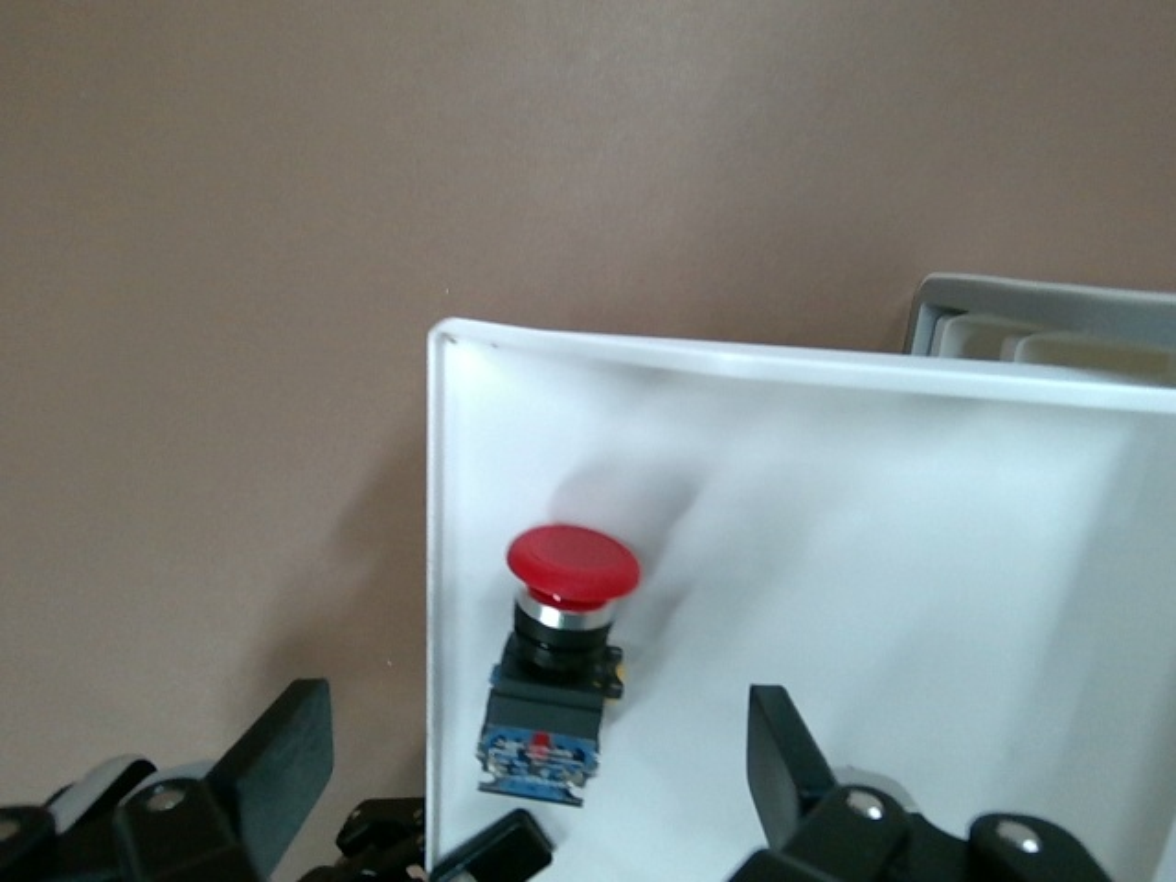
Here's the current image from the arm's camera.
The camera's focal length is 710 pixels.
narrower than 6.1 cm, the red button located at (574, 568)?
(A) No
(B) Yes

(B)

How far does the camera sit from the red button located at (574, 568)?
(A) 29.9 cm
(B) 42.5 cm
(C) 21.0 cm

(C)

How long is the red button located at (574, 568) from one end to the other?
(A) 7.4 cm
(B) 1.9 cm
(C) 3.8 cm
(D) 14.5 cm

(C)

